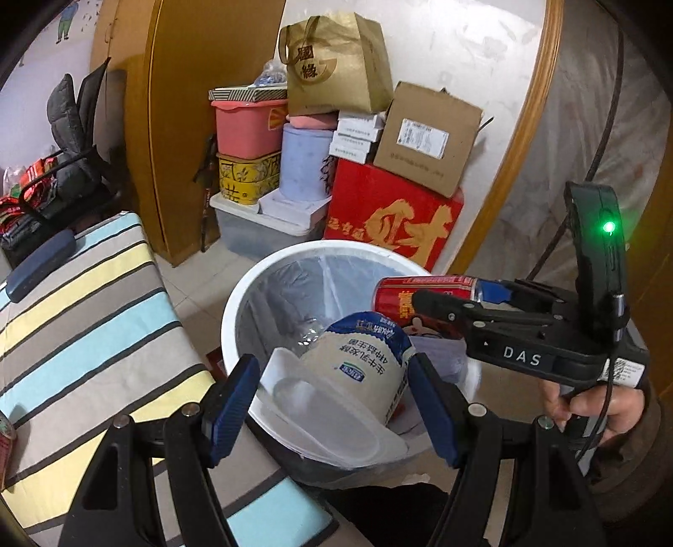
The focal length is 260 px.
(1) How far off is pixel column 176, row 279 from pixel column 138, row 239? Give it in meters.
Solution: 0.691 meters
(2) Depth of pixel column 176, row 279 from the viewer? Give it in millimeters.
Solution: 859 millimeters
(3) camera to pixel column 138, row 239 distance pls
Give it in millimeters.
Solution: 261 millimeters
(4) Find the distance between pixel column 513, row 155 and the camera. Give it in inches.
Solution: 21.8 inches
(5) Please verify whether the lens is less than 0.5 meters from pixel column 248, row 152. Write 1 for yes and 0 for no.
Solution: 0
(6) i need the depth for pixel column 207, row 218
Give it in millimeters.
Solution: 901 millimeters
